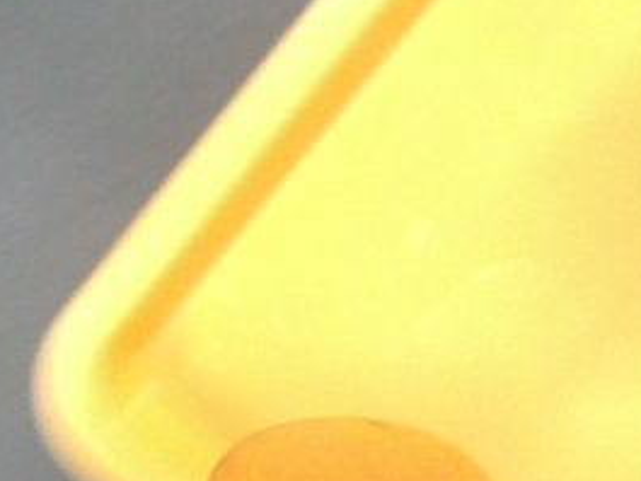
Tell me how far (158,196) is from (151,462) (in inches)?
3.11

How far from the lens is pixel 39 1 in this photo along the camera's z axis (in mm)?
278

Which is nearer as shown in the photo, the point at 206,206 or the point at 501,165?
the point at 206,206

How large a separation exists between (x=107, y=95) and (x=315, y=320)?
89mm

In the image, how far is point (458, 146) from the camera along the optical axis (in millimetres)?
285

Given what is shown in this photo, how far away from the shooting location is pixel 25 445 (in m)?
0.297

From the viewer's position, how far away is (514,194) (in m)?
0.287

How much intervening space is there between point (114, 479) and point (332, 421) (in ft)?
0.487

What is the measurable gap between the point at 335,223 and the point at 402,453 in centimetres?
15.8

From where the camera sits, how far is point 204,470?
0.287 metres

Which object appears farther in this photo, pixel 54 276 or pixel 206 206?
pixel 54 276

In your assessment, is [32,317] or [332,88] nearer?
[332,88]

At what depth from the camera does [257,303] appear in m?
0.290

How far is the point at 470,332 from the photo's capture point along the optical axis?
0.293 metres

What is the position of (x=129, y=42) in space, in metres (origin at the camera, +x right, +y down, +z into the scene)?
(-0.054, -0.055, 0.280)

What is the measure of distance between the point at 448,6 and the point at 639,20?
5.6cm

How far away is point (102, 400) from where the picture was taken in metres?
0.271

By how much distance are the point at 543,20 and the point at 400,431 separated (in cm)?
17.6

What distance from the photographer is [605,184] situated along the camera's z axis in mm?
287

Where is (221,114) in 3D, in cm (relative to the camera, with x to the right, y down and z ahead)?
(-2.9, -3.6, 28.3)

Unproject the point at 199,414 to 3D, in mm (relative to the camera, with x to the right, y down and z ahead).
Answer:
(-38, 55, 294)
